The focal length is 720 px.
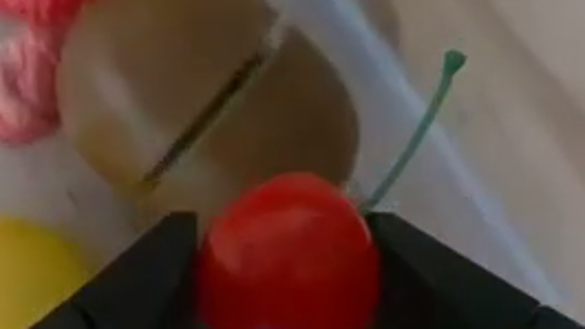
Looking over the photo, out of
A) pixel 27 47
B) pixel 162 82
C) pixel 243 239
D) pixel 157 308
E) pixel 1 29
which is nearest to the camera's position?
pixel 157 308

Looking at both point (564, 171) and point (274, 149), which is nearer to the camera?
point (274, 149)

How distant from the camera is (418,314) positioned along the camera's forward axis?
86 mm

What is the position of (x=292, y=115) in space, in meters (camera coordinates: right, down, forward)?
(0.000, -0.009, 0.134)

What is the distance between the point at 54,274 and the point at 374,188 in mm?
81

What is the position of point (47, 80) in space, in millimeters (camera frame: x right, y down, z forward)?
(-53, -18, 150)

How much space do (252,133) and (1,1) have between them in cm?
6.9

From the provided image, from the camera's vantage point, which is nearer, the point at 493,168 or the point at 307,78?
the point at 307,78

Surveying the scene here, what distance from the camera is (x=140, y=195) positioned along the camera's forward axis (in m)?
0.136

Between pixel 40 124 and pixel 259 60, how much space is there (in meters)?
0.055

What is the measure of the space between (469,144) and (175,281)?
0.400ft

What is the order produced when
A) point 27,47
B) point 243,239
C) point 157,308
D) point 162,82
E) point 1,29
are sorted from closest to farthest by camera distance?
point 157,308 < point 243,239 < point 162,82 < point 27,47 < point 1,29

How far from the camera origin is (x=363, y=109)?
183 millimetres

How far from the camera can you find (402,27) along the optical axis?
184mm

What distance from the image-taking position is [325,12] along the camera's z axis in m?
0.182

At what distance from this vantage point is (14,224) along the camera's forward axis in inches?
5.82

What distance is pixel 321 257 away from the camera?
0.307ft

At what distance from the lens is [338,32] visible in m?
0.183

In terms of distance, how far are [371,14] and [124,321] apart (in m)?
0.131

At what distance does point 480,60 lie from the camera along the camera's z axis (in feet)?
0.612

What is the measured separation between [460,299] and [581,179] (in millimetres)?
124

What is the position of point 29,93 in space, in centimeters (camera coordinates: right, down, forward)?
(-5.7, -1.5, 15.1)
